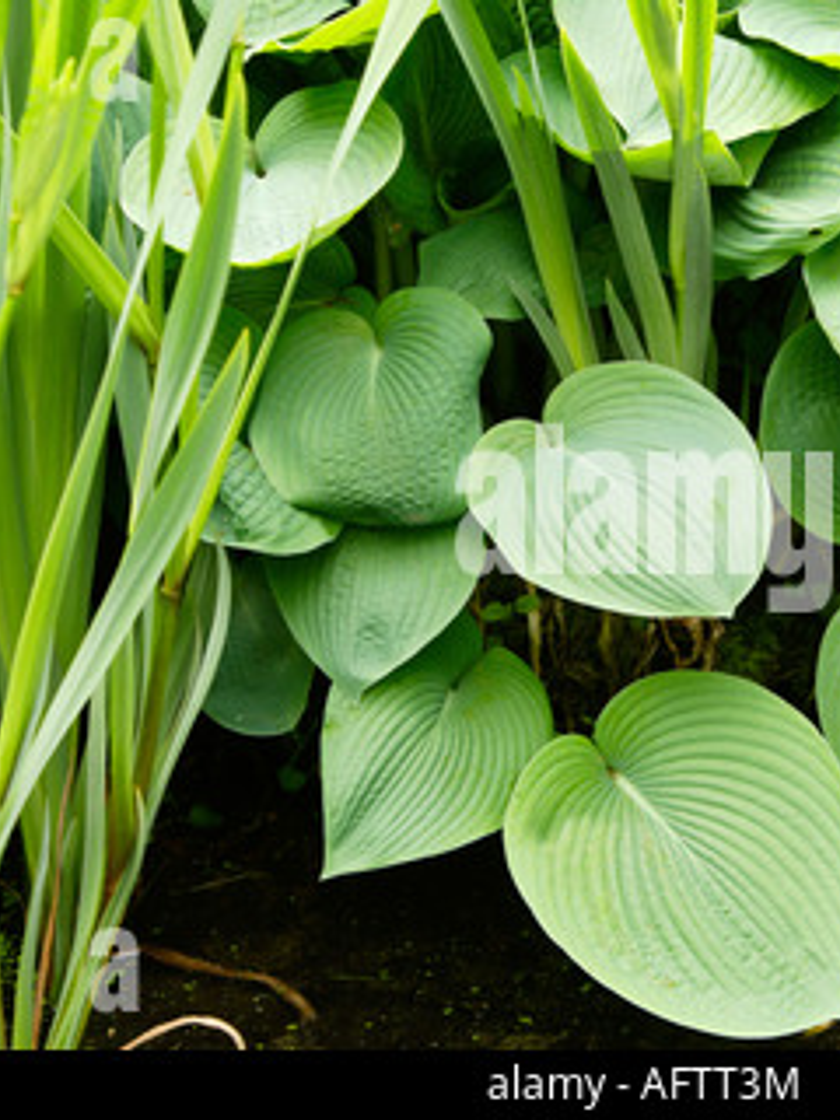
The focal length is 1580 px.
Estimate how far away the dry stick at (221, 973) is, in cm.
110.0
